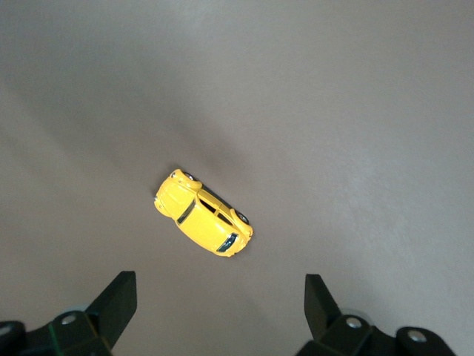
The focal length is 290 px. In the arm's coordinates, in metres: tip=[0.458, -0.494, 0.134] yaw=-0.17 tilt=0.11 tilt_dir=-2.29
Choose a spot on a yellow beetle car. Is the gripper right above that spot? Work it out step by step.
Yellow beetle car: at (209, 222)
Where the gripper would land: (235, 222)
Gap right in the picture ~ -0.023 m
Gap up in the picture ~ 0.005 m
Picture right, in the arm's axes = (cos(yaw), sin(yaw)) = (cos(-0.17), sin(-0.17)) = (0.986, -0.169)
Picture up, in the arm's axes = (-sin(yaw), cos(yaw)) = (0.169, 0.986)
Move = gap right * picture right + gap up * picture up = -0.023 * (0.986, -0.169) + 0.005 * (0.169, 0.986) = (-0.022, 0.009) m
Goal = tip + move = (0.458, -0.494) + (-0.022, 0.009) = (0.436, -0.485) m
Distance to move = sqrt((-0.022)**2 + 0.009**2) = 0.024 m
Lined up (within 0.02 m)? 0.024 >= 0.02, so no
